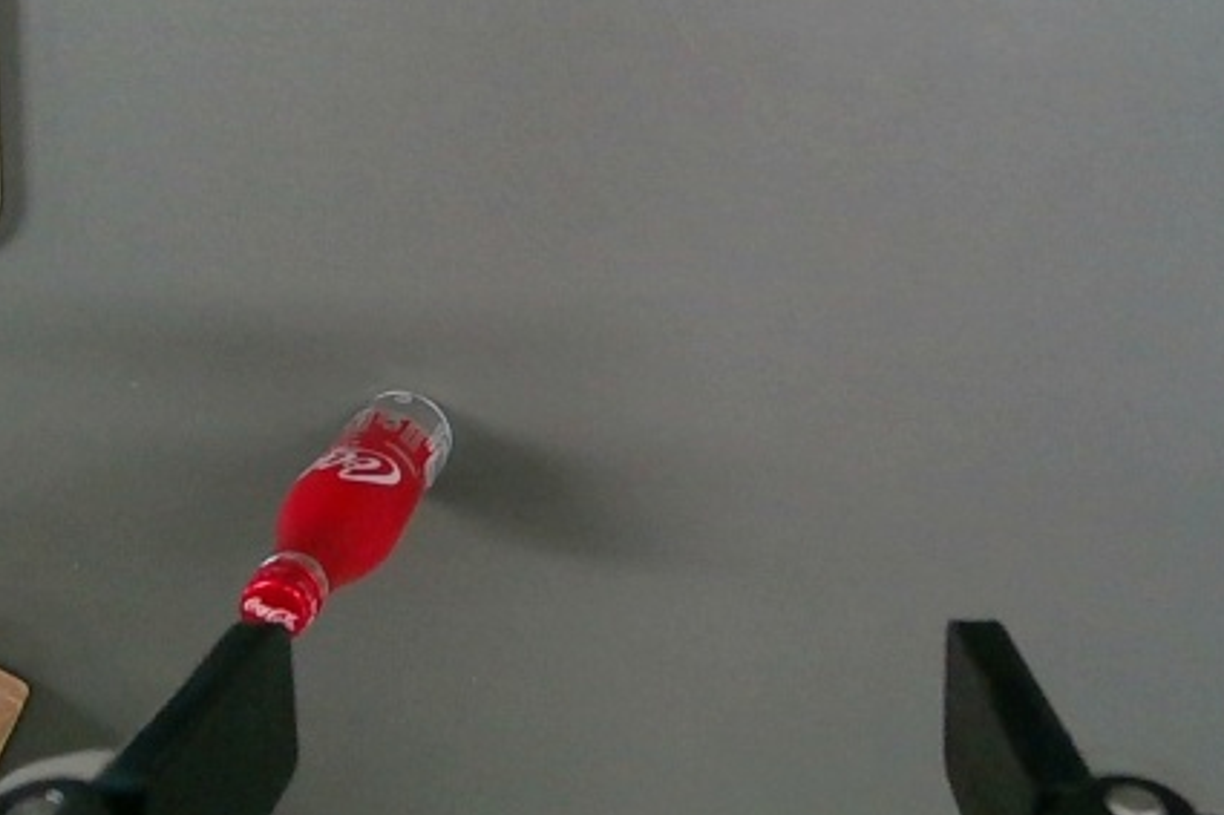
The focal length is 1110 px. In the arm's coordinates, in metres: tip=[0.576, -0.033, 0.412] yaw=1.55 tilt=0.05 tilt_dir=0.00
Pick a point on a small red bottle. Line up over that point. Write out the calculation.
Small red bottle: at (347, 514)
Where the gripper would land: (659, 215)
Error right in the picture ~ -0.133 m
Error up in the picture ~ -0.106 m
Picture right, in the arm's axes = (cos(yaw), sin(yaw)) = (cos(1.55), sin(1.55)) = (0.021, 1.000)
Picture up, in the arm's axes = (-sin(yaw), cos(yaw)) = (-1.000, 0.021)
Move = error right * picture right + error up * picture up = -0.133 * (0.021, 1.000) + (-0.106) * (-1.000, 0.021) = (0.103, -0.135) m
New position = tip + move = (0.576, -0.033) + (0.103, -0.135) = (0.679, -0.168) m
Length of the move = sqrt(0.103**2 + (-0.135)**2) = 0.170 m
Lined up already (within 0.02 m)? 0.170 >= 0.02, so no
